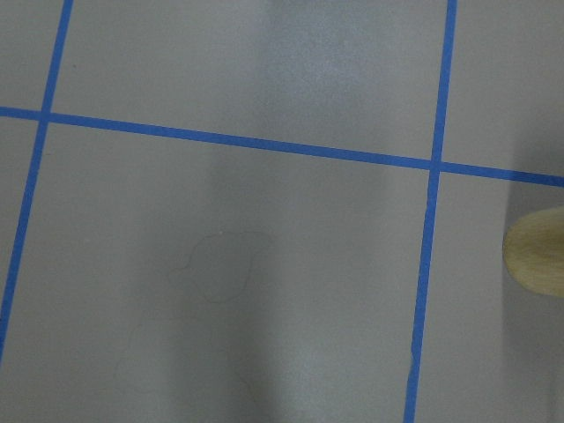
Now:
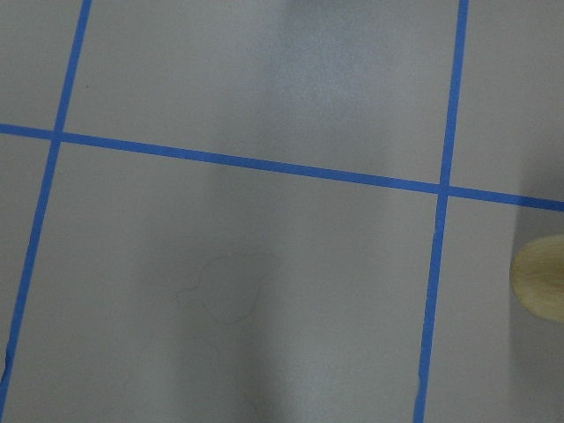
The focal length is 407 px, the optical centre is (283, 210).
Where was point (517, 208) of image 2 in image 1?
[510, 183]
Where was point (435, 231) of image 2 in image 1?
[427, 207]
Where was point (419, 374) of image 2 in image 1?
[412, 350]
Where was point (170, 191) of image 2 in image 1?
[160, 171]
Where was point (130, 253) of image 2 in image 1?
[120, 233]
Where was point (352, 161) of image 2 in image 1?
[343, 138]
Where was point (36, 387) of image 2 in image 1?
[27, 368]
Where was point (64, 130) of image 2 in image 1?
[52, 111]
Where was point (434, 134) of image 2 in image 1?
[426, 110]
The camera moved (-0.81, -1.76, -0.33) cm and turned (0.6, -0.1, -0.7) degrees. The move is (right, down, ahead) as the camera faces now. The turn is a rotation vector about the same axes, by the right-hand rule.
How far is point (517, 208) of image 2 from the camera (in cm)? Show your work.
Same point in image 1: (510, 183)
Lens distortion: small
Without the rotation = (510, 183) rotated by (-0.6, 0.1, 0.7) degrees = (511, 190)
Disparity in y = 190 - 208 = -18 px
Pixels from centre = 190 - 210 = -20 px
Depth = (focal length × move down - pixels from centre × move ahead) / disparity = (407 × (-1.76) - (-20) × (-0.33)) / (-18) = (-716.32 - 6.6) / (-18) = -722.92 / (-18) = 40.2 cm
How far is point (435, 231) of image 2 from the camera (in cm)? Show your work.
Same point in image 1: (427, 207)
Lens distortion: small
Without the rotation = (427, 207) rotated by (-0.6, 0.1, 0.7) degrees = (428, 213)
Disparity in y = 213 - 231 = -18 px
Pixels from centre = 213 - 210 = 3 px
Depth = (focal length × move down - pixels from centre × move ahead) / disparity = (407 × (-1.76) - 3 × (-0.33)) / (-18) = (-716.32 - (-0.99)) / (-18) = -715.33 / (-18) = 39.7 cm
